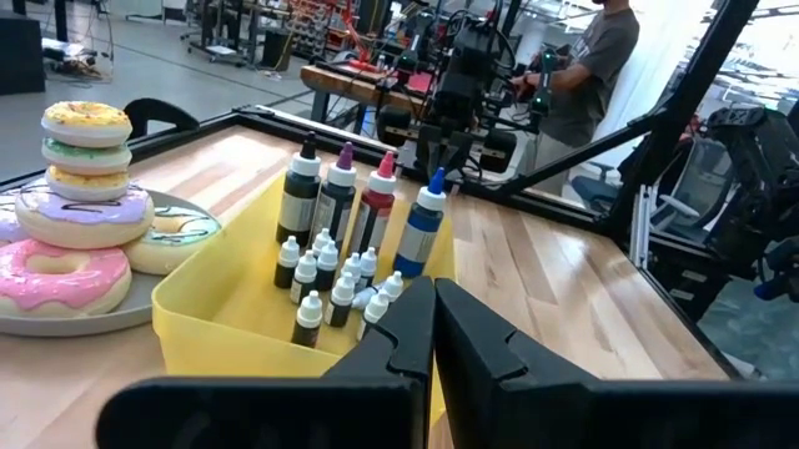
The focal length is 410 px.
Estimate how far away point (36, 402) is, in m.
0.204
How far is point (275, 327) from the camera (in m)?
0.294
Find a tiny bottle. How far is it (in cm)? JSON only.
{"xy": [290, 248], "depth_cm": 33.3}
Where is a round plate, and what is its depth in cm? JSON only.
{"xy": [131, 313], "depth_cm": 25.3}
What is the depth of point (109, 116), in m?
0.274
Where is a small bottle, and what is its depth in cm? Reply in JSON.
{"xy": [308, 276], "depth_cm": 32.2}
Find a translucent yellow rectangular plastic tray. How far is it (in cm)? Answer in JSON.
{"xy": [222, 313], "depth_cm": 29.0}
